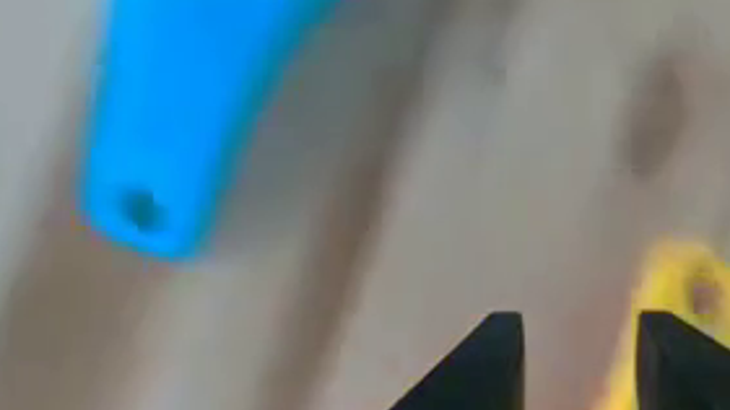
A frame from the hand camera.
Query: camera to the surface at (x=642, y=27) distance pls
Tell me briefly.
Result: The depth of the surface at (x=642, y=27) is 23.3 cm.
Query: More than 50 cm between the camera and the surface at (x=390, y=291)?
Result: Nope.
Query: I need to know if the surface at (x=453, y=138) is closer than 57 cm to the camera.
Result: Yep.
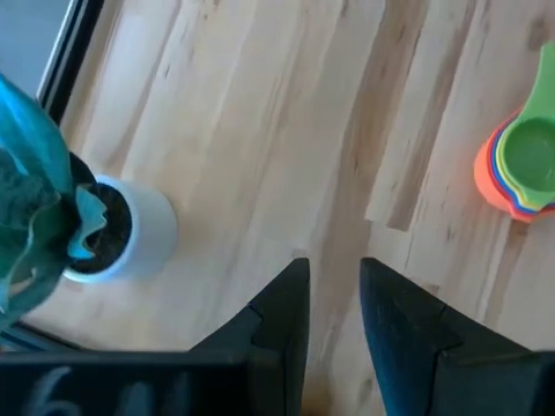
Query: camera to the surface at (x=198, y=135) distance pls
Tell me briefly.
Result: The depth of the surface at (x=198, y=135) is 41.2 cm.
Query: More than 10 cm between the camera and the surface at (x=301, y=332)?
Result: Nope.
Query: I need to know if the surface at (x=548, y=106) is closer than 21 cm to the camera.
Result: Nope.
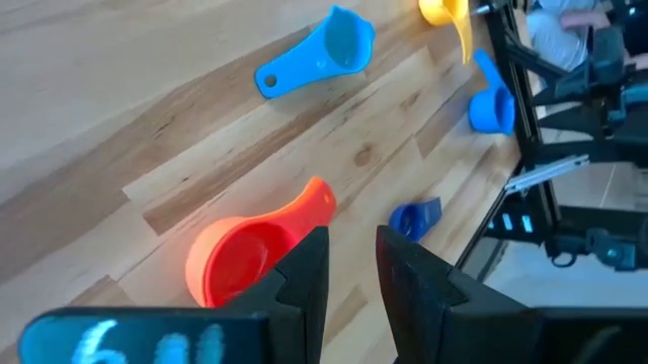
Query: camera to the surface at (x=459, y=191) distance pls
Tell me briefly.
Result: The depth of the surface at (x=459, y=191) is 52.6 cm.
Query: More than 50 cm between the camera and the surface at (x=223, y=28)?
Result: Nope.
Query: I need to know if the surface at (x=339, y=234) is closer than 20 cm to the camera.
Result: Nope.
